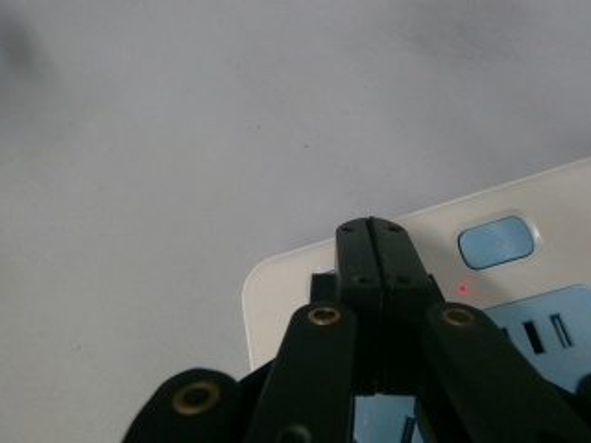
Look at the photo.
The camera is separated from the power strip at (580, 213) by 97 mm.
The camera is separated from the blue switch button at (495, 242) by 102 mm.
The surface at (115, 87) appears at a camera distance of 223 mm.
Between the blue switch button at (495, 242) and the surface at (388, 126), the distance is 71 mm.
